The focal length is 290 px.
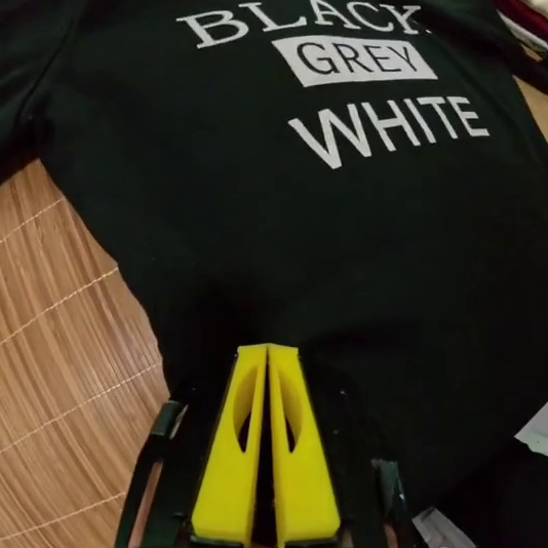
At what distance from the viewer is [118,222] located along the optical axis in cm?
17.5

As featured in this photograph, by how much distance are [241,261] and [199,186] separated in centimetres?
5.7

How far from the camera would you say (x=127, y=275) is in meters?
0.175

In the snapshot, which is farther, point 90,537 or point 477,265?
point 477,265

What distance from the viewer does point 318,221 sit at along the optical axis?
19.6 centimetres

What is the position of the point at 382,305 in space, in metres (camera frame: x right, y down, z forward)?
(0.076, 0.019, 0.198)

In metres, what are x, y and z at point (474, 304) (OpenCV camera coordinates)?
(0.172, 0.015, 0.216)

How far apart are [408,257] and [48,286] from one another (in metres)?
0.257

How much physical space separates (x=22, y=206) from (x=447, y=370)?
35.7 centimetres

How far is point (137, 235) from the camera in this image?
0.176m

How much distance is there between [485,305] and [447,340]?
2.22 inches

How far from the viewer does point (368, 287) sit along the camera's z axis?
197 mm

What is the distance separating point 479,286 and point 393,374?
11.3 centimetres

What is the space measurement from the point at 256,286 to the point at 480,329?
0.197 m

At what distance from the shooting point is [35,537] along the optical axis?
4.81 inches

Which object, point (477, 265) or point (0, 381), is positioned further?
point (477, 265)

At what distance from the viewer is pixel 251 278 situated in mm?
183

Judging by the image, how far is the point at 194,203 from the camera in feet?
0.600

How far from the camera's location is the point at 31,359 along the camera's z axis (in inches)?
6.07

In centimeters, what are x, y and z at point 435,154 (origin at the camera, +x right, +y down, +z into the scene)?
(13.8, -11.2, 22.8)
